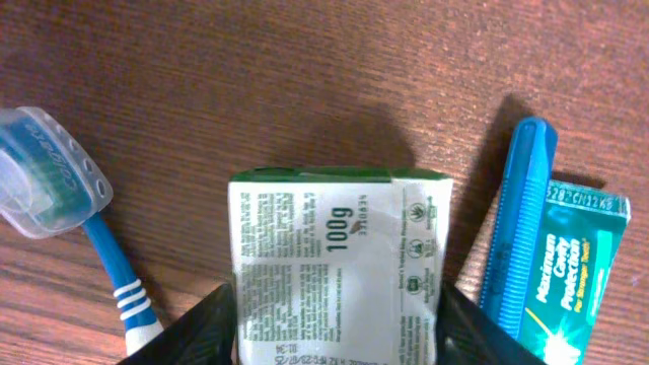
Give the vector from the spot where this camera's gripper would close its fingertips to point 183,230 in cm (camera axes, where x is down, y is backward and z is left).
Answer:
(-1.9, -1.3, 4.5)

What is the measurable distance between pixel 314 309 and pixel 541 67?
10.3cm

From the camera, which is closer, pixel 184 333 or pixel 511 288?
pixel 184 333

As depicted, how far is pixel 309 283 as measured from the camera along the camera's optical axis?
0.080 m

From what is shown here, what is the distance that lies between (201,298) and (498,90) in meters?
0.119

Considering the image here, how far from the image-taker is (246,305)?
0.081 m

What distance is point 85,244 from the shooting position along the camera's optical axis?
108mm

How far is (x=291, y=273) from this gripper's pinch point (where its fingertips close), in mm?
21

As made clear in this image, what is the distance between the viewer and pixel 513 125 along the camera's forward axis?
106 millimetres

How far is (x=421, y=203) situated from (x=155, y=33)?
3.77 inches

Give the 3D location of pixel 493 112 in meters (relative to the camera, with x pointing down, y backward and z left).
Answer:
(-0.023, -0.106, -0.056)

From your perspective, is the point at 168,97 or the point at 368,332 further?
the point at 168,97

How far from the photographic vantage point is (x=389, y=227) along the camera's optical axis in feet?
0.254

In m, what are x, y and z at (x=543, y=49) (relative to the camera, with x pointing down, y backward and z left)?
(-0.043, -0.105, -0.071)

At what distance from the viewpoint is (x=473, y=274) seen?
0.110 m

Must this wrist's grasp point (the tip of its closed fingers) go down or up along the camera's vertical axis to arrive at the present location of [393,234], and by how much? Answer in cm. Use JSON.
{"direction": "up", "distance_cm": 2.2}

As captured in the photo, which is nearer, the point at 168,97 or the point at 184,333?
the point at 184,333

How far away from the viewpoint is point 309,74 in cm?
10.5

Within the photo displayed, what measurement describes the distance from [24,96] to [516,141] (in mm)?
156

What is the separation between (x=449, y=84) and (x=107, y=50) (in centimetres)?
11.0

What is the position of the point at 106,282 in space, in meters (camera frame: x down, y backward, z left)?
(0.034, -0.109, 0.072)

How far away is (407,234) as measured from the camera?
0.078 meters

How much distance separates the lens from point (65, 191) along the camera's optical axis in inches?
3.46

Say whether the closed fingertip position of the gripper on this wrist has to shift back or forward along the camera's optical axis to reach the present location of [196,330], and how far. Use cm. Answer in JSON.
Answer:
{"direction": "back", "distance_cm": 2.7}

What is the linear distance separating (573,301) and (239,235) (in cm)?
9.7
